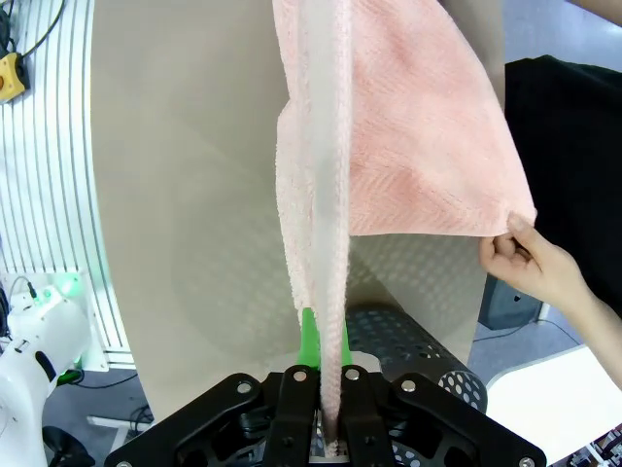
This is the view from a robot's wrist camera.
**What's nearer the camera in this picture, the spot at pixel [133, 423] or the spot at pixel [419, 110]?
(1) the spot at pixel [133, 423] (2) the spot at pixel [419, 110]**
2

